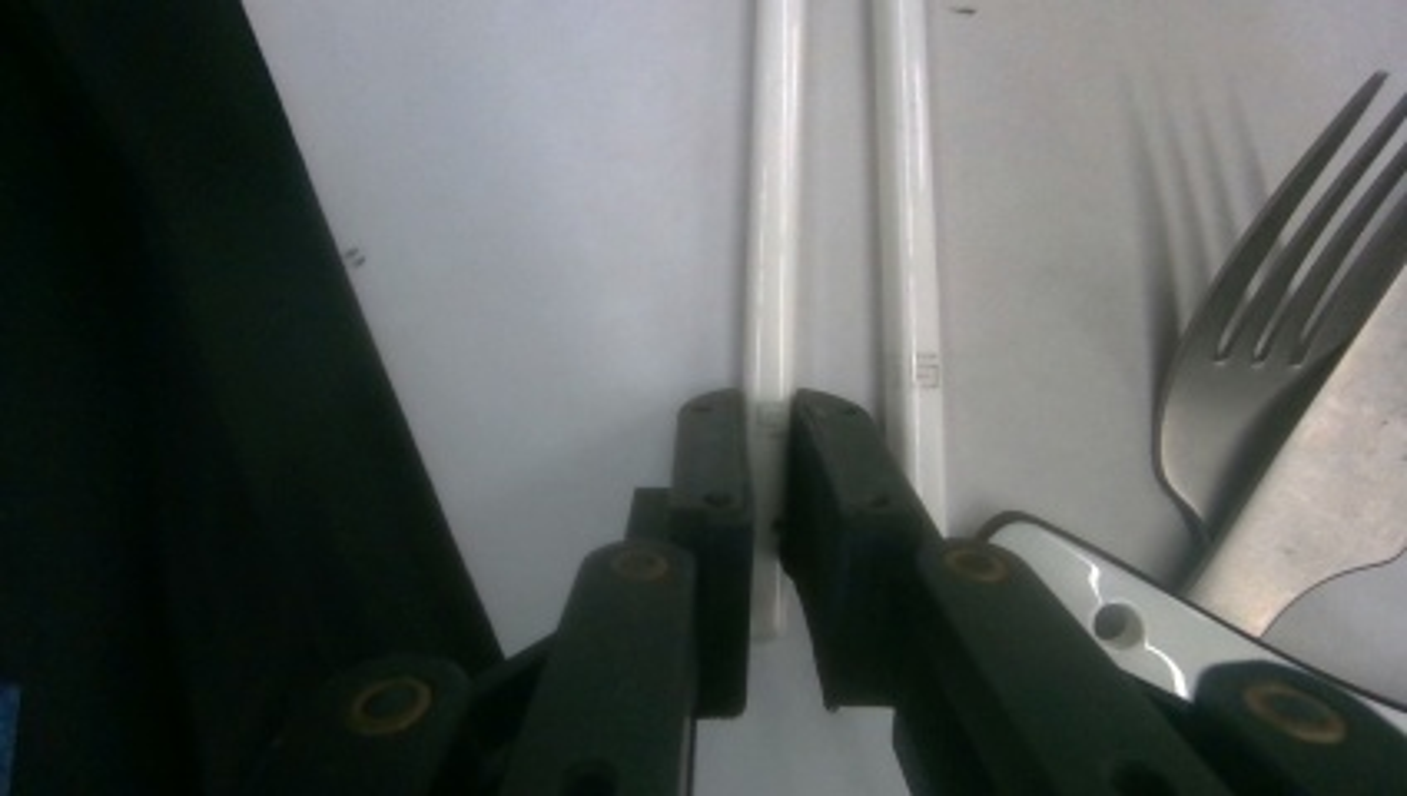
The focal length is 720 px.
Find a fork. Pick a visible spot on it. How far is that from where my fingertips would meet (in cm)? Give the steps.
Where the fingertips would meet: at (759, 440), depth ~ 11.2 cm
Fork: at (1282, 313), depth ~ 10.8 cm
Ahead = object depth - fingertip depth = 10.8 - 11.2 = -0.4 cm
Right of the fingertips ~ 7.9 cm
Down from the fingertips ~ -1.9 cm
Total distance = sqrt(ahead**2 + right**2 + down**2) = sqrt((-0.4)**2 + 7.9**2 + (-1.9)**2) = 8.1 cm
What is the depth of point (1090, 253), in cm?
10.9
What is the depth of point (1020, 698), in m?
0.05
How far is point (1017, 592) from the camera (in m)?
0.06
